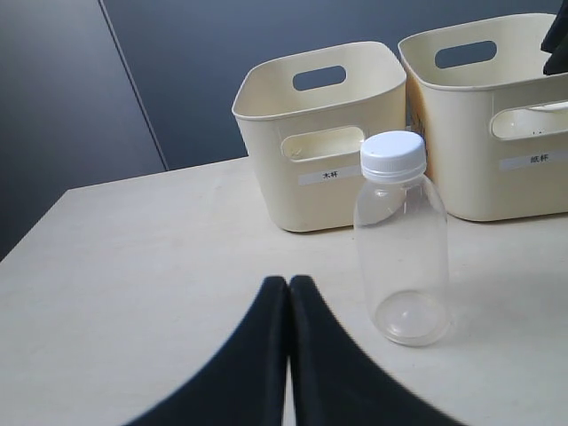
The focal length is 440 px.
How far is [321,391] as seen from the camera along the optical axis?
6.6 cm

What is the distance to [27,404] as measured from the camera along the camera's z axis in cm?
37.0

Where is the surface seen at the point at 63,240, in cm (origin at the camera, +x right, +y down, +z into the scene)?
(-30.3, 6.6, 61.0)

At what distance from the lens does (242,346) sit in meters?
0.081

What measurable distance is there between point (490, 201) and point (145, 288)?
1.215 ft

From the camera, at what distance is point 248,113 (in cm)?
53.6

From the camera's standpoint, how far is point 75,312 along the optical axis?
0.464 metres

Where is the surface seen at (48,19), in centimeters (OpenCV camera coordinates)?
(-50.5, -37.4, 95.3)

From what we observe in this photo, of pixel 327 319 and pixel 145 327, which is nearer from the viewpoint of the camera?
pixel 327 319

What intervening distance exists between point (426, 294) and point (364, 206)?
0.082 meters

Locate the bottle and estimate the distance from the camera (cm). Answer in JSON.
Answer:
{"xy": [400, 240], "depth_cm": 30.0}

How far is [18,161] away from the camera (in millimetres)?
1063

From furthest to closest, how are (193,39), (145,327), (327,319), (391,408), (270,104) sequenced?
(193,39) → (270,104) → (145,327) → (327,319) → (391,408)

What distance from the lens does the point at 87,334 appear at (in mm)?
431

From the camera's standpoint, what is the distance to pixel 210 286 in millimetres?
456

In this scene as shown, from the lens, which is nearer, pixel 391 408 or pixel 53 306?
pixel 391 408

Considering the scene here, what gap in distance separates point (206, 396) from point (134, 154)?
1.097m

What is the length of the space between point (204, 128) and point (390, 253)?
2.747ft
